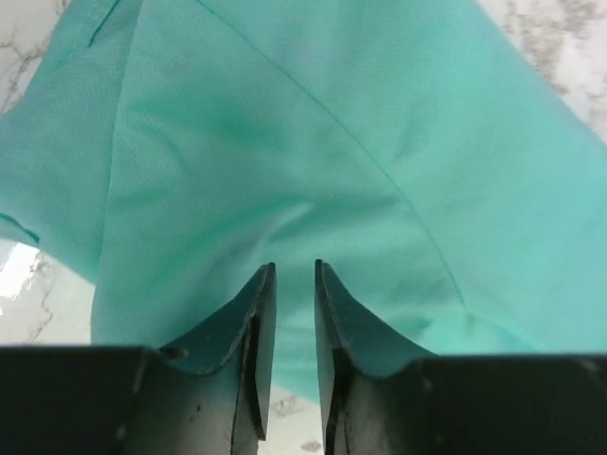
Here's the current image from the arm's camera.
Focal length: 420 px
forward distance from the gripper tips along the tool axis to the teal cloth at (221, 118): 5.1 cm
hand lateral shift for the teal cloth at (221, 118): Left: 2.7 cm
